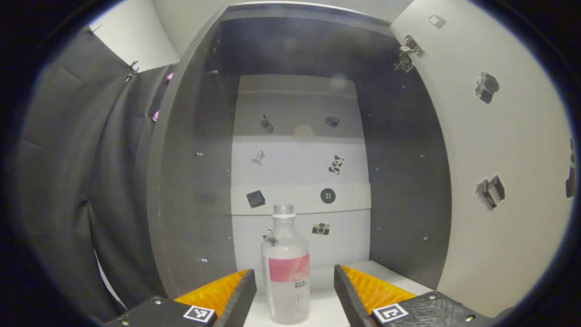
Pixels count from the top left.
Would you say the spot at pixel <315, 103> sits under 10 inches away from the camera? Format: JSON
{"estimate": false}
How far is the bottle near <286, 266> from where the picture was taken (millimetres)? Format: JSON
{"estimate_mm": 195}
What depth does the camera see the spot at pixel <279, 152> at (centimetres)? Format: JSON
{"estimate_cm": 50.7}
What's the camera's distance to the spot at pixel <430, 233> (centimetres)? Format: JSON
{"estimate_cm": 24.4}
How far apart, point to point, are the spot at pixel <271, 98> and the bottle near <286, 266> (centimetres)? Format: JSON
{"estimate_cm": 52.1}
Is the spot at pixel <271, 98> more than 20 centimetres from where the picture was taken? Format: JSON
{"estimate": true}
